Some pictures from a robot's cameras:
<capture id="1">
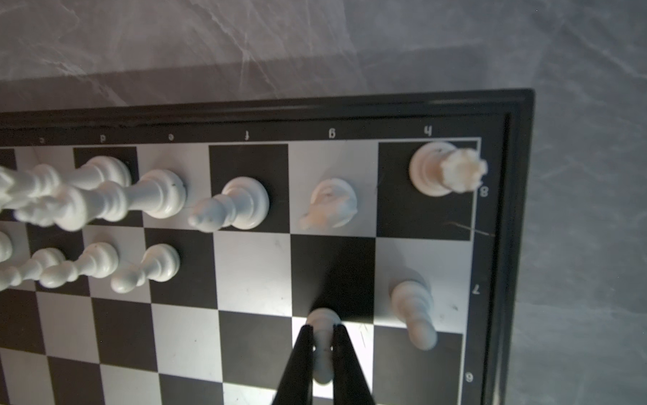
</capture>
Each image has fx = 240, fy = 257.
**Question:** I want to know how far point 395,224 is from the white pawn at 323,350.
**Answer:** 0.051 m.

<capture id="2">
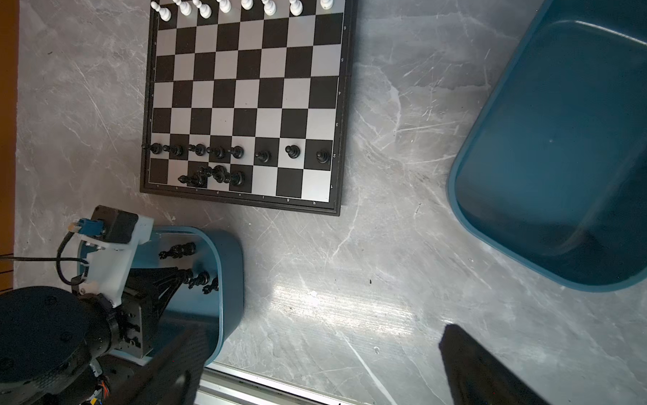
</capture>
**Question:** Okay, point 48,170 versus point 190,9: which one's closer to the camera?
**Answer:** Point 190,9.

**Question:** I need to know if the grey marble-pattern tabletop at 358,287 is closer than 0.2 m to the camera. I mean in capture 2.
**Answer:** No.

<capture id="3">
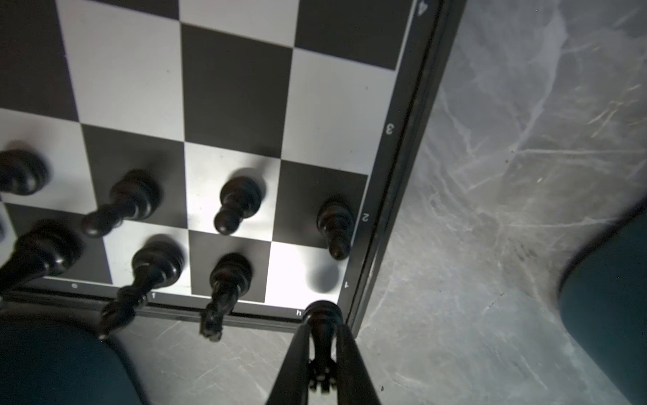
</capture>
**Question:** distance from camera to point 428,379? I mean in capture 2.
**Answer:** 0.295 m.

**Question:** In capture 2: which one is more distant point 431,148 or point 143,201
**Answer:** Point 143,201.

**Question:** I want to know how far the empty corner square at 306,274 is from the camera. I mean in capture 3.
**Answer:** 0.116 m.

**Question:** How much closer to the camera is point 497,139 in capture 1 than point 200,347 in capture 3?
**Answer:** 0.078 m.

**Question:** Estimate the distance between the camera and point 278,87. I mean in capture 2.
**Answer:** 0.313 m.

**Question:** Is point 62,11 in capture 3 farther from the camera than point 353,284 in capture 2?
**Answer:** No.

